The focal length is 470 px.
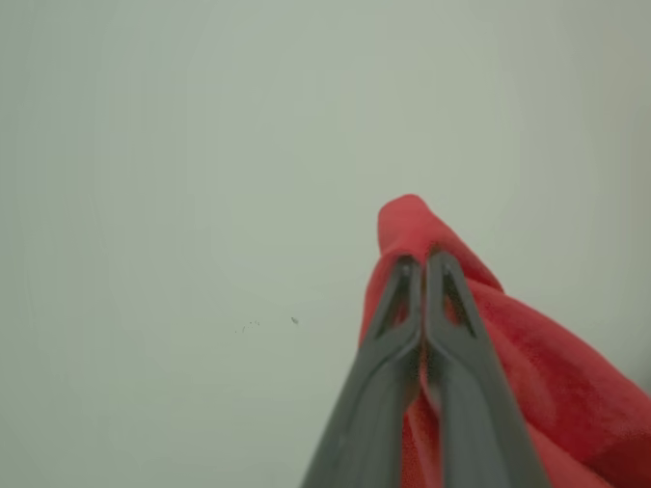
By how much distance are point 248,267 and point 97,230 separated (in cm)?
11.0

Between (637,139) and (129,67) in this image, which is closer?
(129,67)

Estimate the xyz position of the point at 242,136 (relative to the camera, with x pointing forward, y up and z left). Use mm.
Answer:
(400, 89, 67)

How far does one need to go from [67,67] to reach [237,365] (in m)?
0.255

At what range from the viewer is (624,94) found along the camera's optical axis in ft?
1.775

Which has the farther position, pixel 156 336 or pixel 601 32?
pixel 601 32

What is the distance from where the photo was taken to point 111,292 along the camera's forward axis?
38.0 cm

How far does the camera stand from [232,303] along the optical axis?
0.409 m

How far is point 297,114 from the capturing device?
16.29 inches

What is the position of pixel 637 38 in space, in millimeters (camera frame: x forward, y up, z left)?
(532, 266, -396)

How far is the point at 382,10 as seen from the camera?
437 millimetres

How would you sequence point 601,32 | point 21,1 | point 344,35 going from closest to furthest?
point 21,1 < point 344,35 < point 601,32

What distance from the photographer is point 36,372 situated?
370 mm

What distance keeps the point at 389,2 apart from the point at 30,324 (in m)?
0.395

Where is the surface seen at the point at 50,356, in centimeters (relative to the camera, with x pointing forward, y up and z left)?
(37.2, -7.8, 19.1)

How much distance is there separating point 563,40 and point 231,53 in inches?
14.86

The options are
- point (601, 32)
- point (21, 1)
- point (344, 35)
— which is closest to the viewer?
point (21, 1)

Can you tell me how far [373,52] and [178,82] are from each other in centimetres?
17.5

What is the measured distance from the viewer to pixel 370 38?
437 millimetres

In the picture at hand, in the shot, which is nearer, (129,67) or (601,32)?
(129,67)

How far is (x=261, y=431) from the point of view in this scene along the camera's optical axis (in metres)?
0.425

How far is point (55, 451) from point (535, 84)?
556mm

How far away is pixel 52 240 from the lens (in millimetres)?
365
